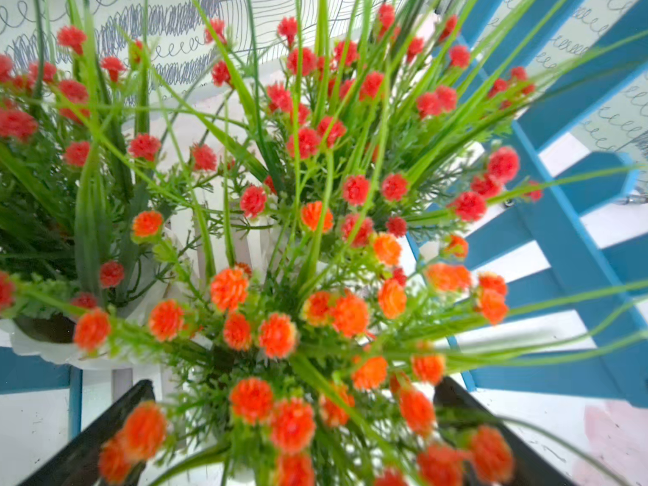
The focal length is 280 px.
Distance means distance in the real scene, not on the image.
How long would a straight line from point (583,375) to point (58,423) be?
32.0 cm

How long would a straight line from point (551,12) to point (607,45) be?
2.5 cm

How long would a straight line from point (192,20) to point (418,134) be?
29.7 cm

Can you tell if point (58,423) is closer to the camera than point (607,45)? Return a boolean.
False

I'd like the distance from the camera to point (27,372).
14.9 cm

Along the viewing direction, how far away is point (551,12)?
12.8 cm

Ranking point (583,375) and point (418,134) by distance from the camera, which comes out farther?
Point (583,375)

